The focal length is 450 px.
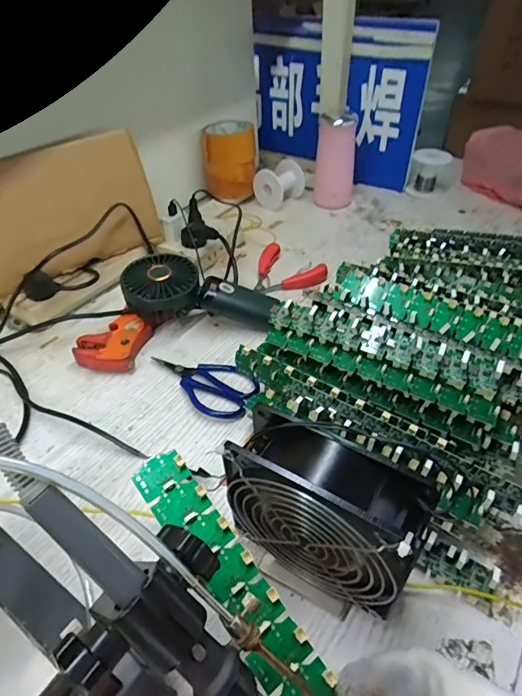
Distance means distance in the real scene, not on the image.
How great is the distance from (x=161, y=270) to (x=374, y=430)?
295mm

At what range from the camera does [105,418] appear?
0.440 m

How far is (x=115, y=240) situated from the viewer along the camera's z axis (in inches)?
23.19

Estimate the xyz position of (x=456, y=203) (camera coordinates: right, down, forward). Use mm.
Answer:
(324, -240, 744)

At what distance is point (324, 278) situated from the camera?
589 millimetres

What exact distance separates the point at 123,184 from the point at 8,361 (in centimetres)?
25.4

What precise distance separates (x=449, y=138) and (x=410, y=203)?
1002mm

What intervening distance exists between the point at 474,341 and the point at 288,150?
2.001 feet

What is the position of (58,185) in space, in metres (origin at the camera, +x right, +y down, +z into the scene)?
(-0.236, -0.189, 0.522)

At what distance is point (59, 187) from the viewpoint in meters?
0.524

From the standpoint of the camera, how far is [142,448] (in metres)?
0.414

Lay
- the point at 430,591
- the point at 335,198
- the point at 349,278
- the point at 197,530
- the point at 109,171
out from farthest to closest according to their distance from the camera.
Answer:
the point at 335,198 → the point at 109,171 → the point at 349,278 → the point at 430,591 → the point at 197,530

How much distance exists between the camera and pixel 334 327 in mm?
394

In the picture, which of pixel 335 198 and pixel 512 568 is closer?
pixel 512 568

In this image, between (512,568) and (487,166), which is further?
(487,166)

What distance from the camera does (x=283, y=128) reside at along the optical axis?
2.718 feet

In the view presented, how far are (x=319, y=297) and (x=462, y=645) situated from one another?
28.6 centimetres

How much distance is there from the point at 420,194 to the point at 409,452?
56.0 centimetres

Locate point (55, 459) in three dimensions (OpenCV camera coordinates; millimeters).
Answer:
(-188, 102, 409)

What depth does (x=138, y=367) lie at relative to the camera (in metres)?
0.490

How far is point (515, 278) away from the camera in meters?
0.476

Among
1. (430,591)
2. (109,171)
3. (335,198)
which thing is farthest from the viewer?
(335,198)
